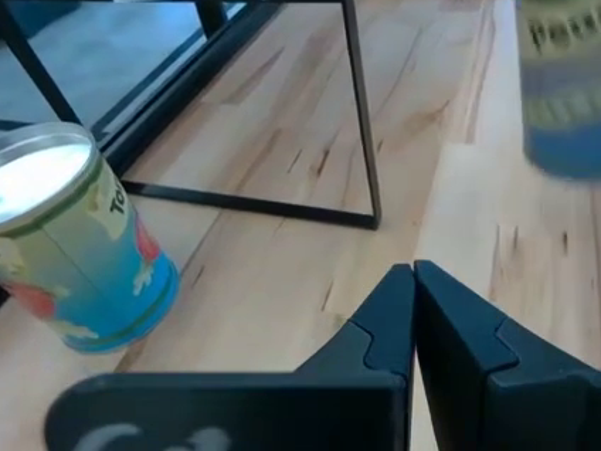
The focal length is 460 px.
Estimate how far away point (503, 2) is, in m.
0.47
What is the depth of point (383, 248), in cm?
26.5
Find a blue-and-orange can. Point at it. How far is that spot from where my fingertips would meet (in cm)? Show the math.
Where the fingertips would meet: at (409, 282), depth ≈ 11.0 cm
Blue-and-orange can: at (44, 248), depth ≈ 18.2 cm
Forward = object depth - fingertip depth = 18.2 - 11.0 = 7.2 cm
Right of the fingertips ≈ -13.9 cm
Down from the fingertips ≈ 0.0 cm
Total distance = √(forward² + right² + down²) = √(7.2² + (-13.9)² + 0.0²) = 15.7 cm
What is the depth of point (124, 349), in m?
0.24
